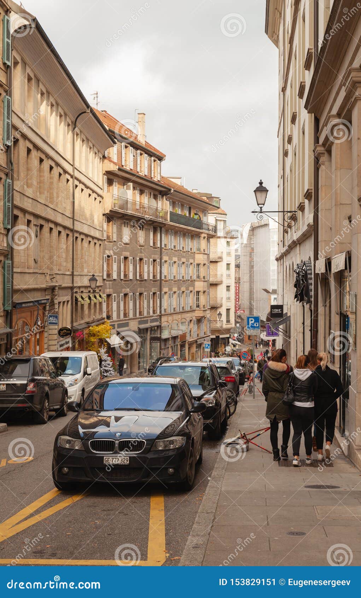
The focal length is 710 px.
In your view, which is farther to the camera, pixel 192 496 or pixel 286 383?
pixel 286 383

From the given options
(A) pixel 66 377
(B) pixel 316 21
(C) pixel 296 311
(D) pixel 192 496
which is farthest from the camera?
(C) pixel 296 311

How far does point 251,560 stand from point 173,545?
1032mm

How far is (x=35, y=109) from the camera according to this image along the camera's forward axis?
1272 inches

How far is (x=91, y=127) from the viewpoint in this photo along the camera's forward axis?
149 ft

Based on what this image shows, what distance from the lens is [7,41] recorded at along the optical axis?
27.3m

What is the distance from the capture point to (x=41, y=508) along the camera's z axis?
8.34 metres

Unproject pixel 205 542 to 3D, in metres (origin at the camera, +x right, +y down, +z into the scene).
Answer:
(0.23, 2.20, 6.44)

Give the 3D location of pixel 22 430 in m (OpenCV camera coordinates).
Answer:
(-3.81, 3.17, 17.17)

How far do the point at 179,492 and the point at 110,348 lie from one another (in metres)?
42.5

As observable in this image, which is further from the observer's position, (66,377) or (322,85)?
(66,377)

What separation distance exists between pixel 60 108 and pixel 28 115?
7.42 m

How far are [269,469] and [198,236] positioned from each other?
67470mm

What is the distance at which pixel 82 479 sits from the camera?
891 cm

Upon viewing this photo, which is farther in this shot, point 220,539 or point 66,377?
point 66,377

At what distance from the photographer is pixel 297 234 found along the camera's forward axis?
25641 mm

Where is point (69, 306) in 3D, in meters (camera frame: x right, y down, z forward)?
(-6.36, 0.45, 40.62)

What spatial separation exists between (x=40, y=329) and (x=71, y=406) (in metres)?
24.3

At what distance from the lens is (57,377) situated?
20469 millimetres

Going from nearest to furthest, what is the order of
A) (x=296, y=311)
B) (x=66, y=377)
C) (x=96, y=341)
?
(x=66, y=377), (x=296, y=311), (x=96, y=341)

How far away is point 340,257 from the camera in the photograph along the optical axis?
39.8 ft

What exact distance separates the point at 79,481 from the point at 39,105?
2727cm

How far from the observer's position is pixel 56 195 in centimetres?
3681
